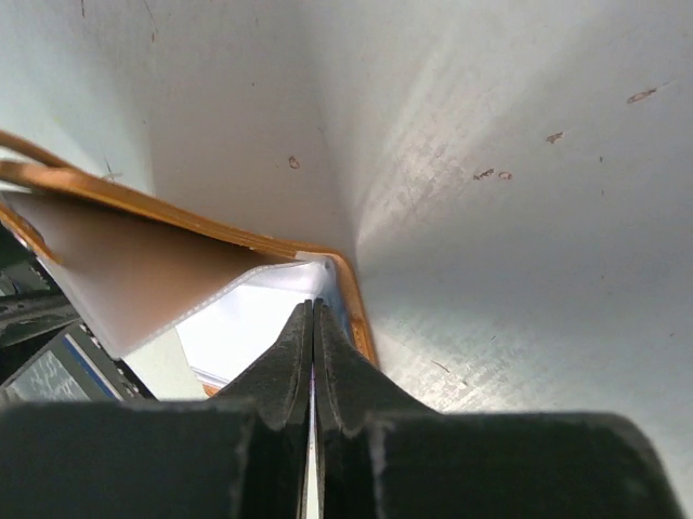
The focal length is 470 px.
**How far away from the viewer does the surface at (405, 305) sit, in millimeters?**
The camera is 137 mm from the surface at (405, 305).

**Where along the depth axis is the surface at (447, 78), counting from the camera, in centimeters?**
It's 9.9 cm away.

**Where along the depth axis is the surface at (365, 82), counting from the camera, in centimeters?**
It's about 11.1 cm away.

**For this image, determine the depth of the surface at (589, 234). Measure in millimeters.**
Maybe 98 mm.

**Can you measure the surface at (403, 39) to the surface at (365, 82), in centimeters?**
Approximately 1.4 cm.

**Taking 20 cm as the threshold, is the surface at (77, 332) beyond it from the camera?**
Yes

